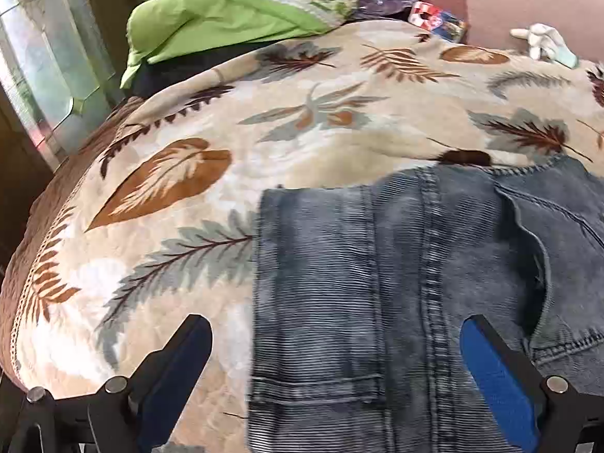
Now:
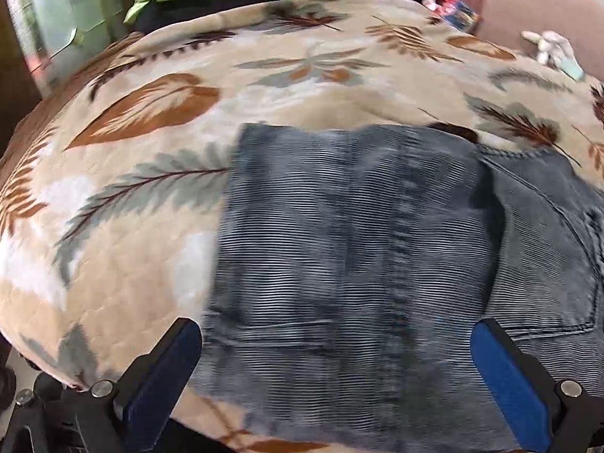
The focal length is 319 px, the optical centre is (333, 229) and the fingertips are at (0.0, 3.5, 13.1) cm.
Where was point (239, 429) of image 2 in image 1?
out of view
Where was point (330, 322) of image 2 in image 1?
[378, 376]
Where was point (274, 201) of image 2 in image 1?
[305, 267]
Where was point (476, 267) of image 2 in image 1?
[508, 298]
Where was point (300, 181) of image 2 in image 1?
[327, 244]
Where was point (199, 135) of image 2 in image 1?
[217, 203]
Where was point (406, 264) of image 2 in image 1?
[442, 309]
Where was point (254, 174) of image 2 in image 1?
[280, 240]
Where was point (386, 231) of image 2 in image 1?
[419, 281]
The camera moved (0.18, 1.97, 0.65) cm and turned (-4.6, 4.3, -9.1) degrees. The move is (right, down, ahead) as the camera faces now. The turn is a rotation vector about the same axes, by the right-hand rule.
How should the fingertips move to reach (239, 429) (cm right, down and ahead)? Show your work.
Match in image 1: out of view, so can't triangulate
Estimated depth ≈ 14.6 cm
Right of the camera ≈ -5.2 cm
Down from the camera ≈ 11.1 cm
Offset = (right, down, depth) - fingertips = (-5.2, 11.1, 14.6) - (0.0, 3.5, 13.1) = (-5.2, 7.6, 1.5) cm
Between the fingers? no
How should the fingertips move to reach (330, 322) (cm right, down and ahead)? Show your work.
Match in image 1: (378, 376)
Lens distortion: too large to triangulate
Estimated depth ≈ 14.3 cm
Right of the camera = (x - centre x) · depth / focal length = (330 - 333) · 14.3 / 319 = -0.1 cm
Down from the camera = (y - centre y) · depth / focal length = (322 - 229) · 14.3 / 319 = 4.2 cm
Offset = (right, down, depth) - fingertips = (-0.1, 4.2, 14.3) - (0.0, 3.5, 13.1) = (-0.1, 0.7, 1.2) cm
Between the fingers? maybe
